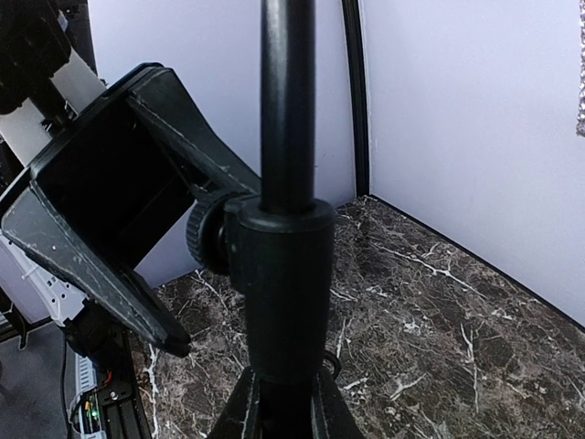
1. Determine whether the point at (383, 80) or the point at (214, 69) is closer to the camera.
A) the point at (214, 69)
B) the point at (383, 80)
A
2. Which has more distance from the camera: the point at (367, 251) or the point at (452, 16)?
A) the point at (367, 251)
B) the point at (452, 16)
A
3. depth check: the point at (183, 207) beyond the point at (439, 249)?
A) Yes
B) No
B
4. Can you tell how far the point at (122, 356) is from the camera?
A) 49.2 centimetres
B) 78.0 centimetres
A
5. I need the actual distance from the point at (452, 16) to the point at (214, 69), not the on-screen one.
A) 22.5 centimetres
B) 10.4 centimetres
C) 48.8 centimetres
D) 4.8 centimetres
C
